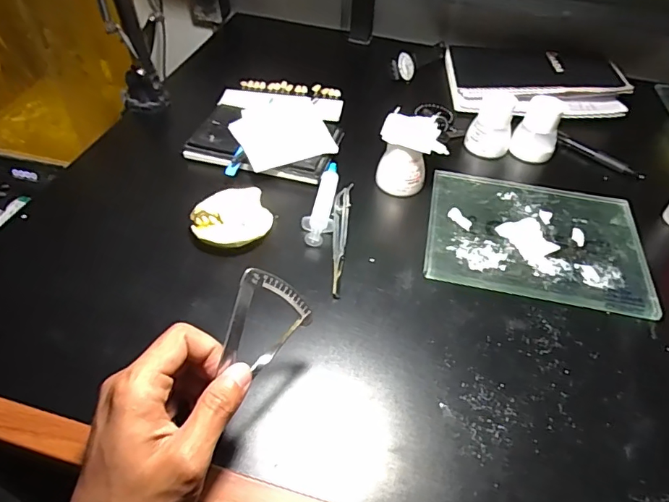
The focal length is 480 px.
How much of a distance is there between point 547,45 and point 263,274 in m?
0.579

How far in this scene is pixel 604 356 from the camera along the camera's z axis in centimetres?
37.7

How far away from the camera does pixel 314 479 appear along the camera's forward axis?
31.2cm

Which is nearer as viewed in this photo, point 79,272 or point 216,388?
point 216,388

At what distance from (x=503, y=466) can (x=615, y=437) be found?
0.286 ft

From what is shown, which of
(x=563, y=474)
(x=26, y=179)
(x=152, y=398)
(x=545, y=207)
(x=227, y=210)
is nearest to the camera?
(x=152, y=398)

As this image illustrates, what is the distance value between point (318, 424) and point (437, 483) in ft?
0.287

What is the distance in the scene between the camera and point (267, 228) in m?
0.440

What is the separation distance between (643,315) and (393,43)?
0.524 metres

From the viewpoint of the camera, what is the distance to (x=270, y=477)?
309 millimetres

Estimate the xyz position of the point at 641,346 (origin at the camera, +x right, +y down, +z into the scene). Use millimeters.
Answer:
(249, 77, 384)

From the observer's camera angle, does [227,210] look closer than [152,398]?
No

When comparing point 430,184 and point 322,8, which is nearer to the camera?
point 430,184

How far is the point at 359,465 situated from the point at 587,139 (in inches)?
22.14

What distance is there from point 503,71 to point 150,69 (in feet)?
1.468

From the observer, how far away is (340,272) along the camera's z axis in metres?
0.426

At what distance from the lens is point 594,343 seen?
38.4 cm

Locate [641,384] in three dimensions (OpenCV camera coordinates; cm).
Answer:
(23.4, 10.2, 36.2)

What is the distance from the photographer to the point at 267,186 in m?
0.504

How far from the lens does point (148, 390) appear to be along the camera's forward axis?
26.5 centimetres

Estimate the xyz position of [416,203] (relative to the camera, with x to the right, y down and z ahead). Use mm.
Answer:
(84, -49, 492)

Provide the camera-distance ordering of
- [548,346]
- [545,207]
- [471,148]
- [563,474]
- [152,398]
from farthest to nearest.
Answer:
1. [471,148]
2. [545,207]
3. [548,346]
4. [563,474]
5. [152,398]

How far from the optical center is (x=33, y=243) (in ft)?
1.653
